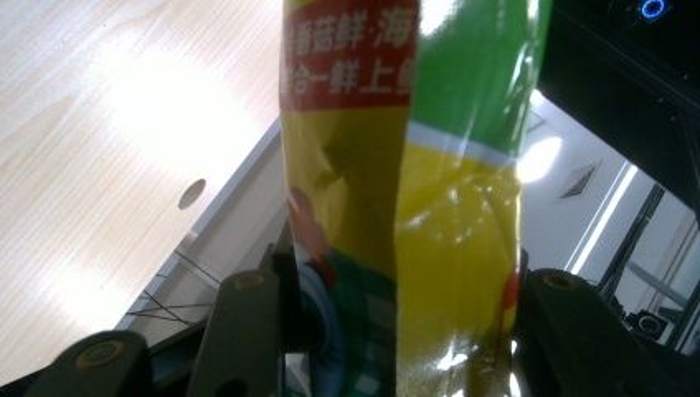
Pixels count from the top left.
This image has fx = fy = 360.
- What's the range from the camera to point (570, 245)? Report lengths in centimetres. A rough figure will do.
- 258 cm
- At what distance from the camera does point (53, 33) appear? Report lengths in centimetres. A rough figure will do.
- 19 cm
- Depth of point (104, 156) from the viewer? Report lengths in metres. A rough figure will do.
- 0.28 m
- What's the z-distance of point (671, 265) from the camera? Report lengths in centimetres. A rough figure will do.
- 229 cm
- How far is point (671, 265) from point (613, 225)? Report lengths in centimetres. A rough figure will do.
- 38 cm
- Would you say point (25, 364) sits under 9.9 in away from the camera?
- No
